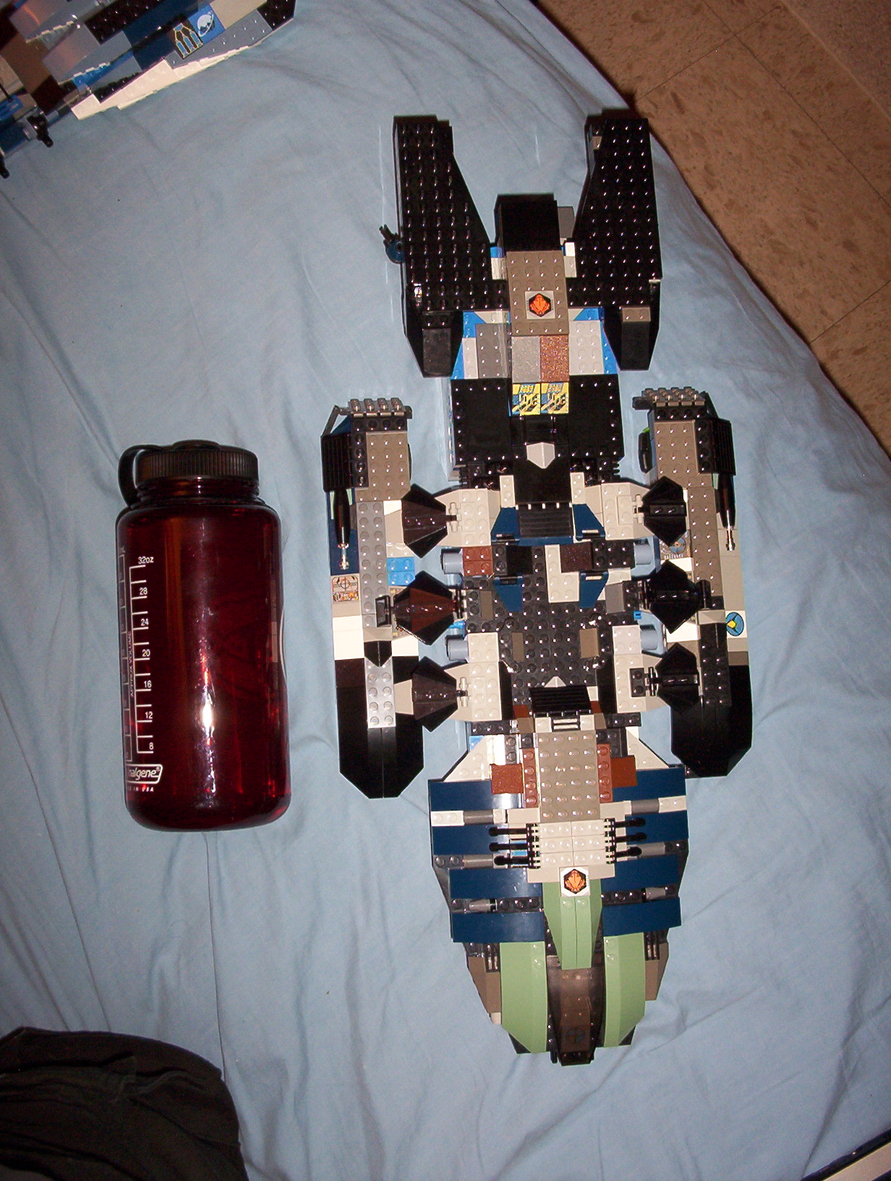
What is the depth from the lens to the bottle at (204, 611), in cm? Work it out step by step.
Opposite edges: (195, 439), (209, 830)
Real size across the view: about 21.4 cm
Apparent size = sqrt((209 - 195)^2 + (830 - 439)^2) = 391 px
Focal length: about 1330 px
Depth = focal length * real size / apparent size = 1330 * 21.4 / 391 = 72.8 cm
